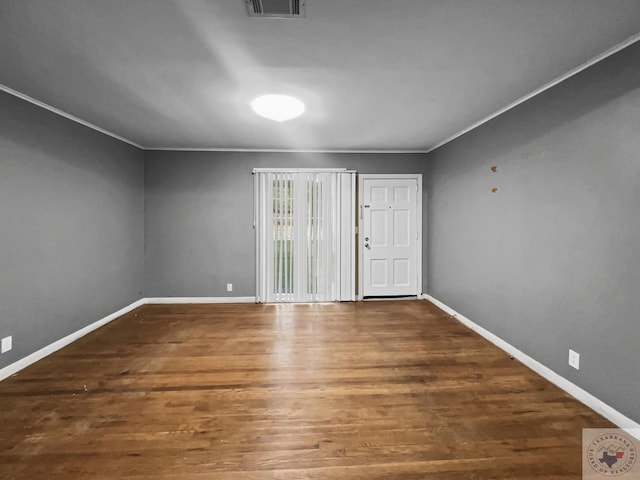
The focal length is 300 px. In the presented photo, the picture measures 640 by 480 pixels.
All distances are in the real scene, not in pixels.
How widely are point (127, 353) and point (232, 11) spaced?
3.16m

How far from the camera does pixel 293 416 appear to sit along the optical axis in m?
2.05

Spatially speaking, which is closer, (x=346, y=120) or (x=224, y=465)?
(x=224, y=465)

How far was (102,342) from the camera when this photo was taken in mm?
3299

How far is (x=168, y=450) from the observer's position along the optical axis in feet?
5.74

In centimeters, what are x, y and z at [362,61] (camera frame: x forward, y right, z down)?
(208, 30, -124)

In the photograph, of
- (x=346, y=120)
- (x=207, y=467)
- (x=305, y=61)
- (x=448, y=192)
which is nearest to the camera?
(x=207, y=467)

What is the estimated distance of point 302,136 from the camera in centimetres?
399

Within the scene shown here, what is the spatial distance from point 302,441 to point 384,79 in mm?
2615

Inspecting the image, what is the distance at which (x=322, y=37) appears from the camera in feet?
5.91

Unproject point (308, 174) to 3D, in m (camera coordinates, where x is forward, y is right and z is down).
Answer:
(4.85, -0.19, -1.06)

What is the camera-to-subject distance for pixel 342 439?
72.4 inches

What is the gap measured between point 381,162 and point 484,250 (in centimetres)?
222

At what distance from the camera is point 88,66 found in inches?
84.8

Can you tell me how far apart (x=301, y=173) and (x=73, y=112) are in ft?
9.37

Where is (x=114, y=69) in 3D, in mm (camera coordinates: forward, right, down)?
(2201, -1515, -1257)

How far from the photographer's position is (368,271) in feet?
16.4

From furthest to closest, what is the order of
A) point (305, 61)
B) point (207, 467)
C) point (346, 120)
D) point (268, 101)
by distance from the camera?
point (346, 120) → point (268, 101) → point (305, 61) → point (207, 467)

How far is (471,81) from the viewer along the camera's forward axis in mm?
2412

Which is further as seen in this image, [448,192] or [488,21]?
[448,192]

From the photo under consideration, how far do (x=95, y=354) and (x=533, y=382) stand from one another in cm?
406

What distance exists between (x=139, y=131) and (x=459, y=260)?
449cm
